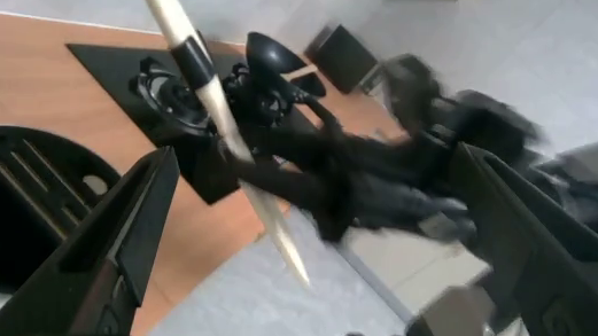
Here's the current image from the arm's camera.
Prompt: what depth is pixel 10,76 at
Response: about 55.9cm

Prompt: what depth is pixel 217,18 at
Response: about 113.1cm

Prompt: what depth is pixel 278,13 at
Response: about 136.2cm

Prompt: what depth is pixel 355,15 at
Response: about 185.7cm

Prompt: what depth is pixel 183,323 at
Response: about 133.8cm

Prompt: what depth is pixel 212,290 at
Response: about 151.6cm

